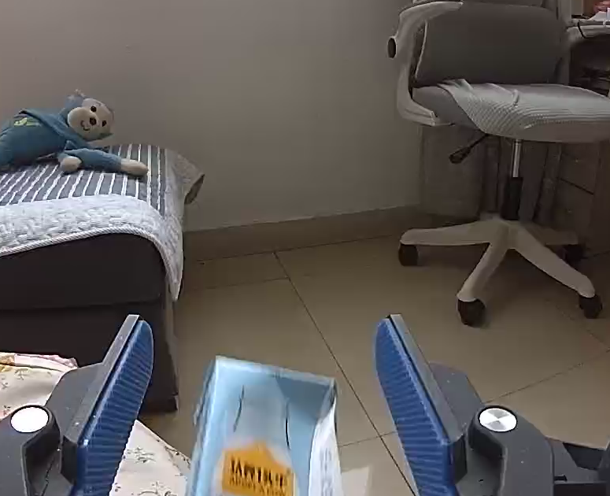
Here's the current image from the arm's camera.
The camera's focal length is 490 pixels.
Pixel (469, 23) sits 41 inches from the camera.
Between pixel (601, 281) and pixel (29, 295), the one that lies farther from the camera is pixel (601, 281).
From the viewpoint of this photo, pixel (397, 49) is 44 inches away.
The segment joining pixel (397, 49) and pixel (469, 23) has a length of 8 inches.
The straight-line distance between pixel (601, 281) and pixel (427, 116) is 27 inches.
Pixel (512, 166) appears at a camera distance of 45 inches.
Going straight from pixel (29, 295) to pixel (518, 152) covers 43 inches.
